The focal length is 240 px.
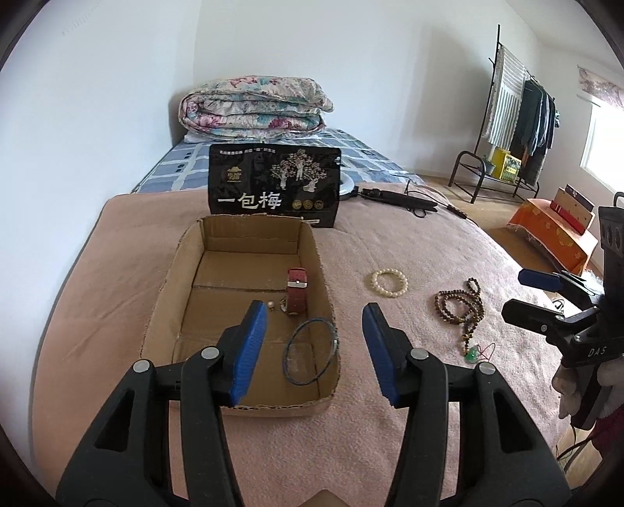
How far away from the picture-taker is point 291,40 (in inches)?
43.76

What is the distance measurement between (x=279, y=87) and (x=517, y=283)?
113.9cm

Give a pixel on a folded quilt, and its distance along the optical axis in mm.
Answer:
[254, 107], 961 mm

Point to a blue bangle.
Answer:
[310, 351]

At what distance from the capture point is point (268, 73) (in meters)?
1.231

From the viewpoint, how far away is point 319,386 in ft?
0.683

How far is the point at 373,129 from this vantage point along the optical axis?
5.456 ft

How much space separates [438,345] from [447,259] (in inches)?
8.30

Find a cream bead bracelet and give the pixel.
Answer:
[389,283]

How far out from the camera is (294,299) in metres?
0.253

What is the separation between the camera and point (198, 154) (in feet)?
2.705

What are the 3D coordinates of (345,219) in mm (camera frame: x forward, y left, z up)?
(498, -68, 55)

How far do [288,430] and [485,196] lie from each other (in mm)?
2486

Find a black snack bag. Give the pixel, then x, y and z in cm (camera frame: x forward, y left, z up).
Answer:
(275, 185), at (40.9, 6.5, 10.6)

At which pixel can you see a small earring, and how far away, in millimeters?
(272, 306), 288 millimeters

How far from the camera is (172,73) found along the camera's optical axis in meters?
0.735

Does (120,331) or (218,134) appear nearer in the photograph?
(120,331)

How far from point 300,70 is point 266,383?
166.0cm

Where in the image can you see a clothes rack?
(515,128)

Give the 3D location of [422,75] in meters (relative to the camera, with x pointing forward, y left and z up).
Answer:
(1.431, -0.879, 1.369)

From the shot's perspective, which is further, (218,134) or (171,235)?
(218,134)

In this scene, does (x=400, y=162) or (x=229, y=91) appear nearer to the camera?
(x=229, y=91)

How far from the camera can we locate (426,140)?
1.815 meters
